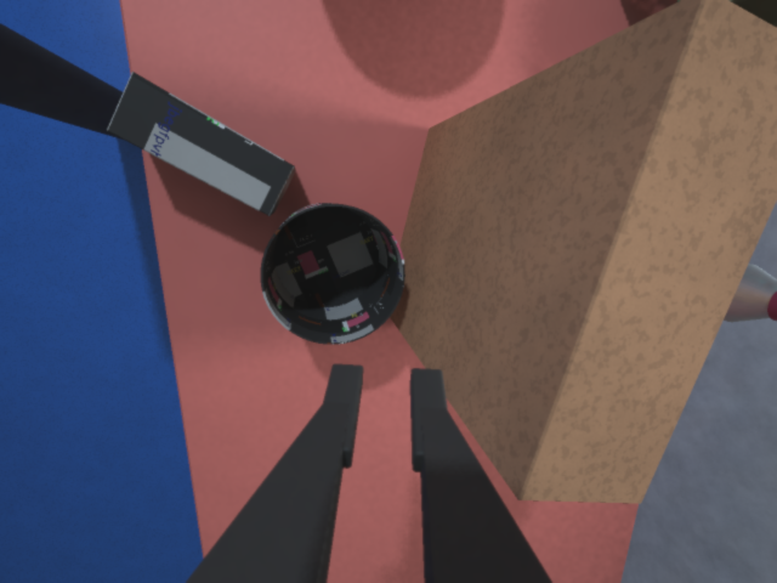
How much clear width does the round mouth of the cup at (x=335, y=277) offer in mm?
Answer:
About 96 mm.
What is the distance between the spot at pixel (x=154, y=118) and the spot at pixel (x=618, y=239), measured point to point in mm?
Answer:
About 262 mm.
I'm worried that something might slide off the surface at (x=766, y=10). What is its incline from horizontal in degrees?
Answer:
About 87°.
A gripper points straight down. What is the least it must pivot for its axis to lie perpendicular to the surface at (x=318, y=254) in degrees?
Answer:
About 0°.
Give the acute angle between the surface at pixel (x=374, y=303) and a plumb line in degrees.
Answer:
About 1°.
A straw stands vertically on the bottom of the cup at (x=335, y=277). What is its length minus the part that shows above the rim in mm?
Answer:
About 81 mm.
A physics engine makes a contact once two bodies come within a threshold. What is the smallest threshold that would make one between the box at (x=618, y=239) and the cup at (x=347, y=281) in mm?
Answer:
About 14 mm.
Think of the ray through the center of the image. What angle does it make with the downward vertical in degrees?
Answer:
About 20°.
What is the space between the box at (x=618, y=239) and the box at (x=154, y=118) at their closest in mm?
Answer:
About 103 mm.
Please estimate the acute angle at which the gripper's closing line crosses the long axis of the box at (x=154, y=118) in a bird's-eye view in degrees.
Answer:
About 27°.
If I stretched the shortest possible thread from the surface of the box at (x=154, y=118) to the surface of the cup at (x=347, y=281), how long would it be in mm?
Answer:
About 10 mm.
